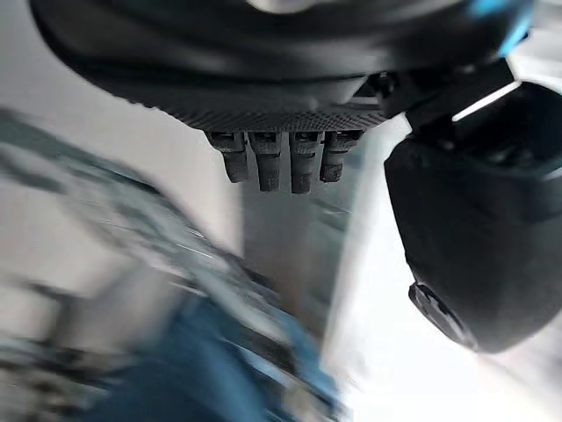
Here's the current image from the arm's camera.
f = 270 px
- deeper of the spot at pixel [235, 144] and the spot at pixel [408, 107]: spot at pixel [235, 144]
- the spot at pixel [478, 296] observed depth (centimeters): 6.3
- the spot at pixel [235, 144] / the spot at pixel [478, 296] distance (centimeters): 11.5
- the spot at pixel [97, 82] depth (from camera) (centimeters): 5.0
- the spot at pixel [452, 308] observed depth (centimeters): 7.0
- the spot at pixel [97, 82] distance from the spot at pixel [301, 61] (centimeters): 3.9
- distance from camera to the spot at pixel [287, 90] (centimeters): 5.8
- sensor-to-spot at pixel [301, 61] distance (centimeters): 5.1
